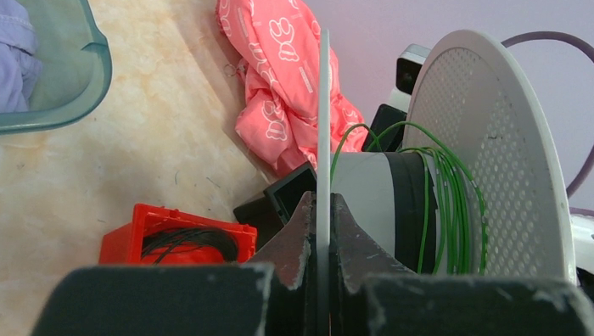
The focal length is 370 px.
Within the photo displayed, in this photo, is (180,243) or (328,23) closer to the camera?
(180,243)

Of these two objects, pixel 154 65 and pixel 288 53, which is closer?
pixel 154 65

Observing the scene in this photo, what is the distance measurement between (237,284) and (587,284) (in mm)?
543

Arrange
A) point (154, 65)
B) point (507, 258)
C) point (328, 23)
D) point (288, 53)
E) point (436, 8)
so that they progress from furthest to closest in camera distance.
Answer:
point (328, 23) > point (436, 8) > point (288, 53) > point (154, 65) > point (507, 258)

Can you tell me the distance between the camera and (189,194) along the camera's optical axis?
46.5 centimetres

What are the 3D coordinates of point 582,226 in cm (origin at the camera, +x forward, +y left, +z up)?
(39.0, -32.2, -6.6)

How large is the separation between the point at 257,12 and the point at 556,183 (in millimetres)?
501

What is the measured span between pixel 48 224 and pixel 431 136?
1.096 ft

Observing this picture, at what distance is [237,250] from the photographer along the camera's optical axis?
427 mm

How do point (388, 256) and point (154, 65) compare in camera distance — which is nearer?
point (388, 256)

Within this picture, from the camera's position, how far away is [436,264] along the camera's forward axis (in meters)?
0.161

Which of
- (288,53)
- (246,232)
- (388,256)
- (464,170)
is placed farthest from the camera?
(288,53)

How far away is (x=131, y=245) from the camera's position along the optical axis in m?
0.310

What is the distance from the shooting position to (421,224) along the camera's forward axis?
164mm

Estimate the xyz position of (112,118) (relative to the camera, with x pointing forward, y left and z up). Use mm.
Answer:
(421, 205, 56)

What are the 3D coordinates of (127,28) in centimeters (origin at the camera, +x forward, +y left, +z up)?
(47.8, 21.7, 18.0)

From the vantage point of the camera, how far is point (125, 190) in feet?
1.328

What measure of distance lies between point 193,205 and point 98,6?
0.886 feet

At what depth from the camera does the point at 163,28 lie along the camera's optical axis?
0.527m

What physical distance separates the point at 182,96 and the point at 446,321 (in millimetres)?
520

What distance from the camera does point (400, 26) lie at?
740mm

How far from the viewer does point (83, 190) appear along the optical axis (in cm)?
37.2

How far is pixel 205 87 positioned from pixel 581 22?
2.155ft
